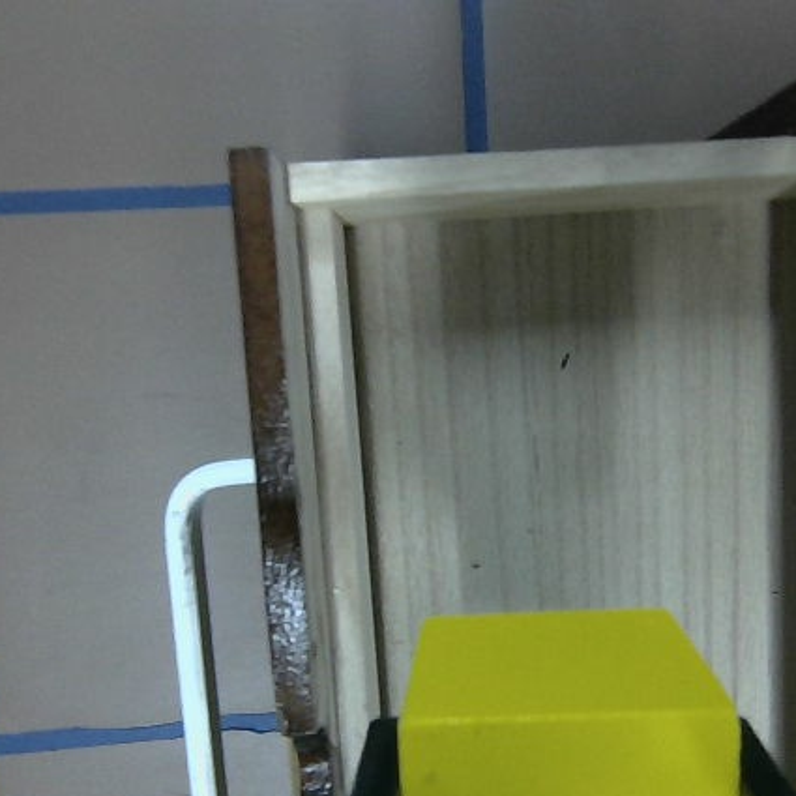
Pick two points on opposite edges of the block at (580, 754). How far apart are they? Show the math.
True size ≈ 4.9 cm
Edges: (401, 754), (738, 754)
Size in pixels = 738 − 401 = 337 px
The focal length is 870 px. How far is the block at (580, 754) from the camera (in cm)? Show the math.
Depth = focal length × true size / size in pixels = 870 × 4.9 / 337 = 12.6 cm
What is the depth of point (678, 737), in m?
0.12
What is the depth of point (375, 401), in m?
0.27
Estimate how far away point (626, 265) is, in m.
0.28
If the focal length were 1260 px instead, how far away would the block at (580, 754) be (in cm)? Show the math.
Depth = focal length × true size / size in pixels = 1260 × 4.9 / 337 = 18.3 cm
